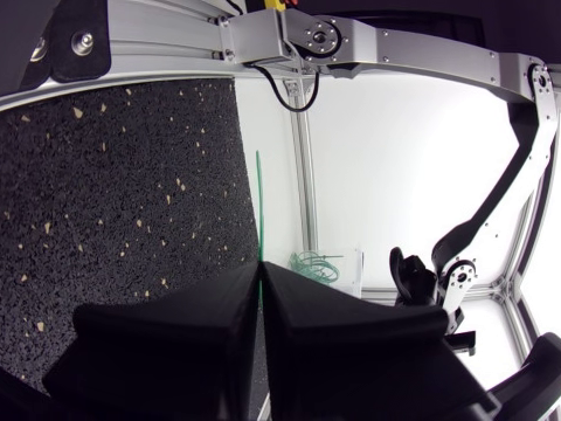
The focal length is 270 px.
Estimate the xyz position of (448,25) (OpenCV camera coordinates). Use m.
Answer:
(1.714, -1.789, 1.753)

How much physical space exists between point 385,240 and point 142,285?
748mm

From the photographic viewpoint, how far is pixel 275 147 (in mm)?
528

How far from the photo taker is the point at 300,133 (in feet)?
2.220

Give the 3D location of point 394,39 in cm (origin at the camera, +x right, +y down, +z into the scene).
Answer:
(11.8, -16.8, 20.8)

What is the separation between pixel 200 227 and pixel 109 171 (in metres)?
0.122

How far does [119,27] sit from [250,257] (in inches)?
13.07

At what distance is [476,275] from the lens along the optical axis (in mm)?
244

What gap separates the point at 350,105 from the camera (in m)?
0.643

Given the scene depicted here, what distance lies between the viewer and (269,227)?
0.502 m

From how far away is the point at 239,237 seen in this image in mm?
346

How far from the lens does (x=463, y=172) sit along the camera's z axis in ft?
2.070

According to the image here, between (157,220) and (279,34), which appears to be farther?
(279,34)

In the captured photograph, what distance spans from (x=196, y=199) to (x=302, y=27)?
20.2 centimetres

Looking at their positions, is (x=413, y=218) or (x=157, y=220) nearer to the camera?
(x=157, y=220)

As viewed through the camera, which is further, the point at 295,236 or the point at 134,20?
the point at 295,236

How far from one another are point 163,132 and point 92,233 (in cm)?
10.3

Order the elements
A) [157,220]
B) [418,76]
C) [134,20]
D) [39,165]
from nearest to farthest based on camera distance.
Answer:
[39,165], [134,20], [157,220], [418,76]

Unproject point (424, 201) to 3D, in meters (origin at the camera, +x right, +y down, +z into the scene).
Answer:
(0.425, -0.021, 0.700)

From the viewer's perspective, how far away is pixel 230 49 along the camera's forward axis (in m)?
0.241

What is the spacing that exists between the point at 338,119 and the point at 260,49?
18.26 inches

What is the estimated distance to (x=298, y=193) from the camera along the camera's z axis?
0.731 metres

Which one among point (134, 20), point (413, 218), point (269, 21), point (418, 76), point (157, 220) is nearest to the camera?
point (134, 20)
